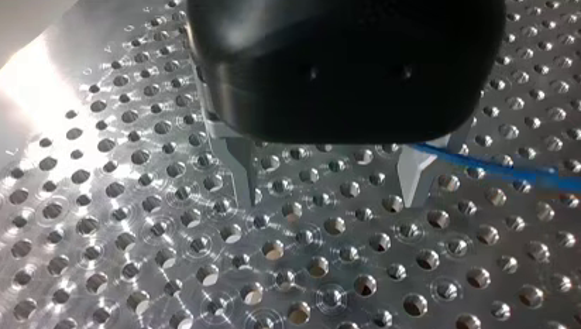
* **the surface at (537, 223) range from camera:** 0.179 metres.
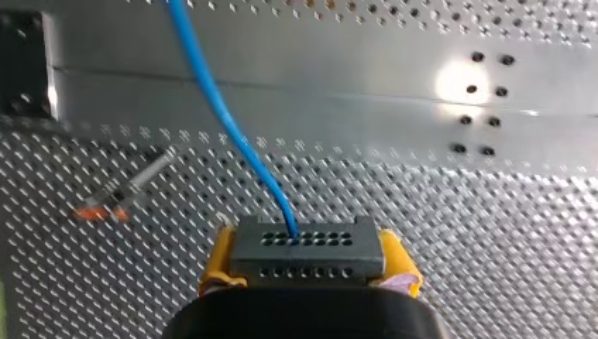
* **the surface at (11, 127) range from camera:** 0.436 metres.
